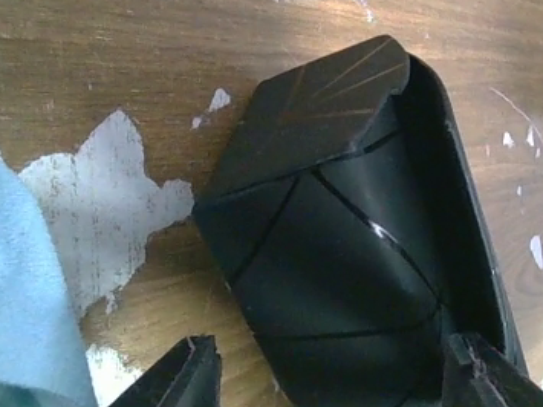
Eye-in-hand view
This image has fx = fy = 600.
Checking: how far is the case near (346, 228) from my camera right now? Report lengths in inches. Just the number.
Answer:
3.7
What's the depth of the spot at (536, 149) in this frame? Report lengths in inches. Just the number.
Answer:
9.8
i need the depth for the spot at (159, 218)
Report lengths in inches. Just the number.
Answer:
4.5
I'm trying to tell which is farther from the camera, the spot at (23, 306) or the spot at (250, 22).
Answer:
spot at (250, 22)
What's the distance between the case near (346, 228) and the spot at (6, 5)? Report lengths in inches. Just the number.
Answer:
2.4
The spot at (170, 173) is how far from the spot at (536, 149)? Report lengths in inches. Just the number.
Answer:
7.5
